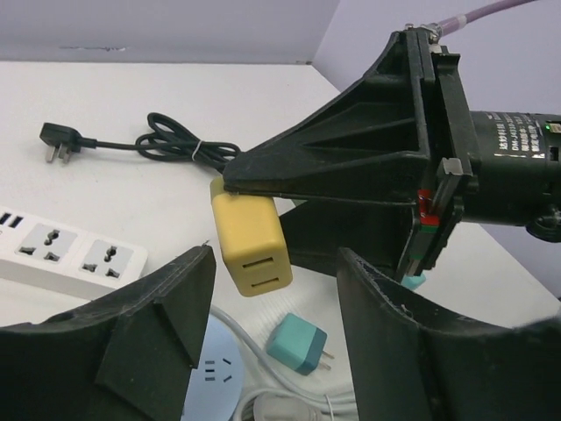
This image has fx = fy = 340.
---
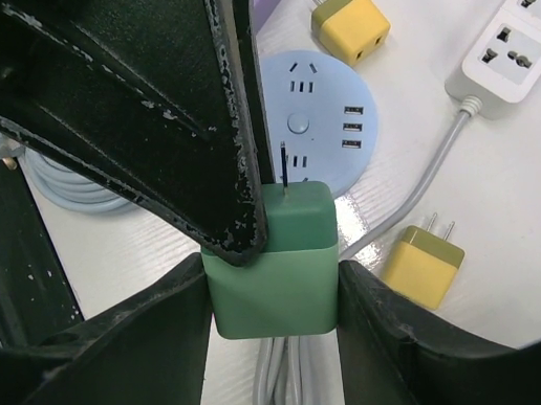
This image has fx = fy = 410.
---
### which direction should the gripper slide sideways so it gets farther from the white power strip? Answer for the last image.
Left.

